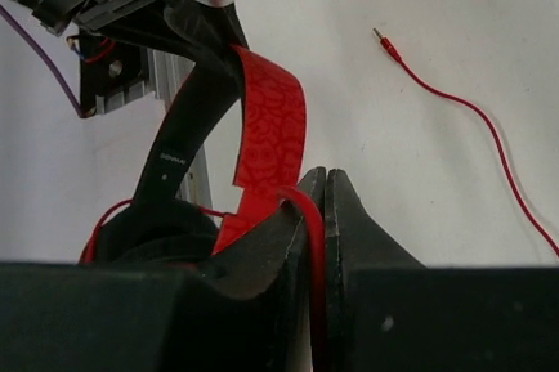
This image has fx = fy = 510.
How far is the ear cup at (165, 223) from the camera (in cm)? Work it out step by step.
Physical size ≈ 6.4 cm
Opposite edges: (98, 237), (206, 216)
Apparent size = sqrt((206 - 98)^2 + (237 - 216)^2) = 110 px
Distance = focal length * physical size / apparent size = 510 * 6.4 / 110 = 29.7 cm
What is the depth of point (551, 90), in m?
0.371
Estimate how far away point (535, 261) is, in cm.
34.3
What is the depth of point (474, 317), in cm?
3.1
